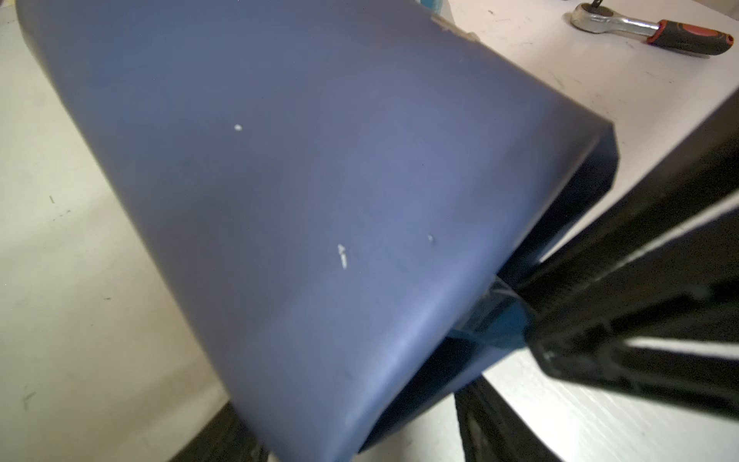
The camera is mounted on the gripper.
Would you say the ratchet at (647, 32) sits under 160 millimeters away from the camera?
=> nope
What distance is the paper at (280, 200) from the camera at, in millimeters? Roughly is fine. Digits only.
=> 66
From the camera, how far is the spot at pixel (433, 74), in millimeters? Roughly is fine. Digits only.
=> 89
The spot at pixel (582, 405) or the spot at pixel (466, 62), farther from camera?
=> spot at pixel (582, 405)
